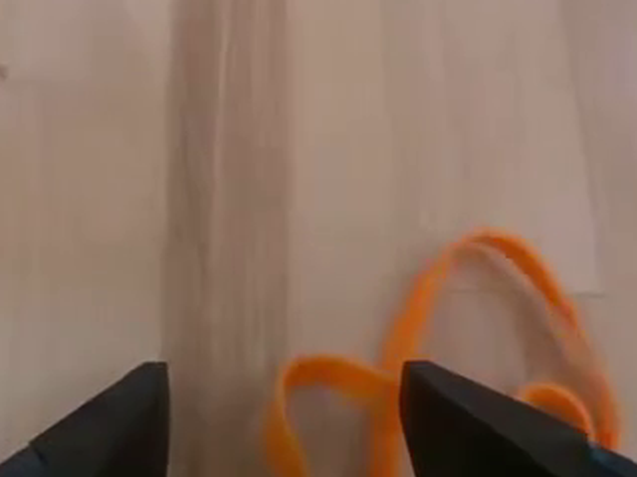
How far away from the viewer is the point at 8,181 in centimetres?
11.0

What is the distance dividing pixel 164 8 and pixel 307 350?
0.075 meters

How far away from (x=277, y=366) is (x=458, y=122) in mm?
69

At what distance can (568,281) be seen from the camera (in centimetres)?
14.5

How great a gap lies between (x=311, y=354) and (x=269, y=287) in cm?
1.5

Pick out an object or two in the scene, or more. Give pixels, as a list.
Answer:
- orange band (387, 462)

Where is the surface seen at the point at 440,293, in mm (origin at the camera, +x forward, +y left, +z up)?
(133, -24, -11)

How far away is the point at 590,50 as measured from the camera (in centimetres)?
16.9

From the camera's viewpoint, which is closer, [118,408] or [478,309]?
[118,408]

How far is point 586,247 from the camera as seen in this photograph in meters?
0.149

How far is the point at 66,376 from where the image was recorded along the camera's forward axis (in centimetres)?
10.2

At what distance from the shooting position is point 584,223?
15.1 cm

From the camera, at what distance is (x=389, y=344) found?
12.5 centimetres

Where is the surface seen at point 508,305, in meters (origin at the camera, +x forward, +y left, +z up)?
(0.137, -0.038, -0.014)

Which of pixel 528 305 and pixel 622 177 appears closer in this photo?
pixel 528 305

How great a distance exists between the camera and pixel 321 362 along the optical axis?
11.9 centimetres

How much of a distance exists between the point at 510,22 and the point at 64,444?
140 millimetres

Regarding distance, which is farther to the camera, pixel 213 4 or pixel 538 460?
pixel 213 4
